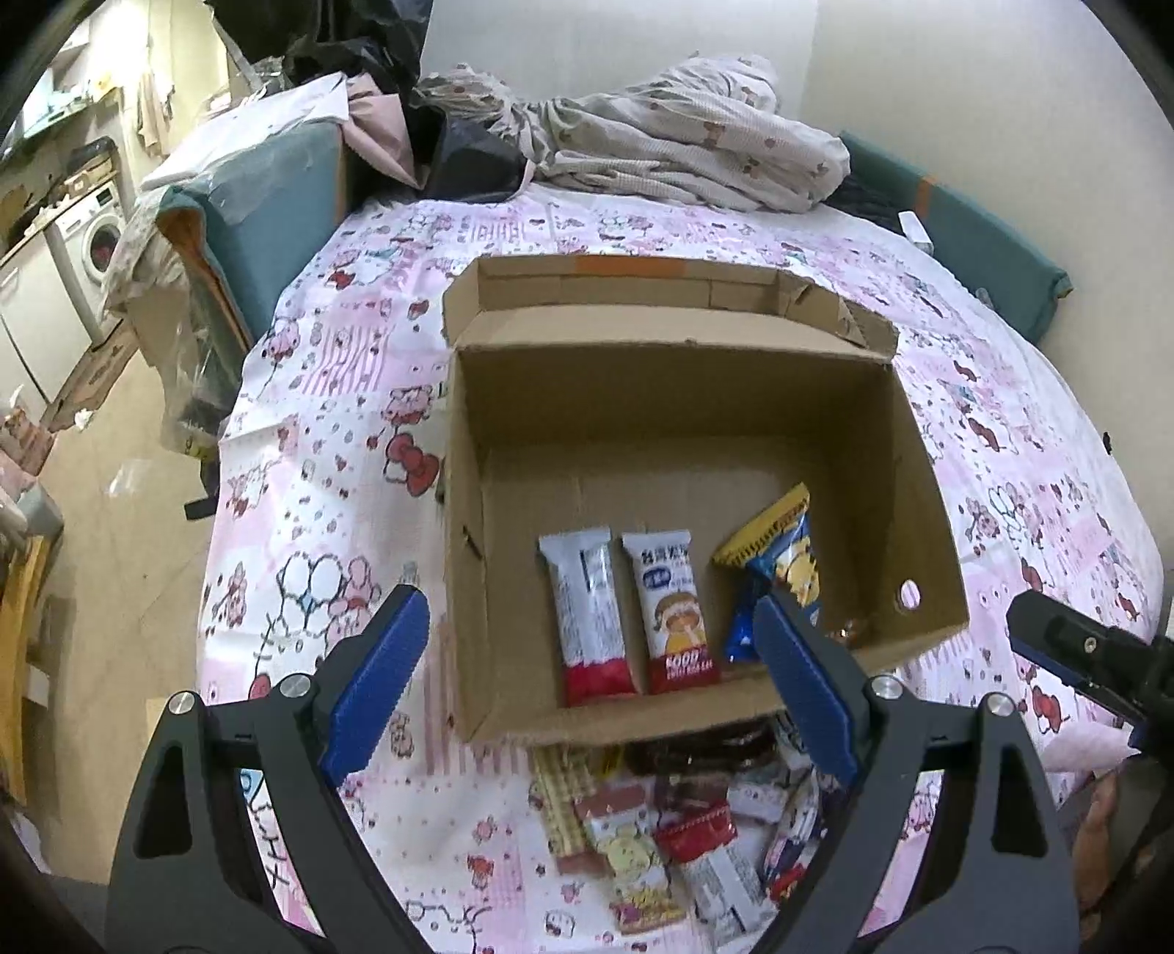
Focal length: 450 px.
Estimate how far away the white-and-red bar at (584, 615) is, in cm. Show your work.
Real size ≈ 3.6 cm
Edge pixels: (557, 621), (618, 610)
Size in pixels = sqrt((618 - 557)^2 + (621 - 610)^2) = 62 px
Depth = focal length * real size / size in pixels = 450 * 3.6 / 62 = 26.1 cm
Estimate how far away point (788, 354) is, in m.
0.238
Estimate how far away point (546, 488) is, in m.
0.294
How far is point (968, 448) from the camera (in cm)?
38.7
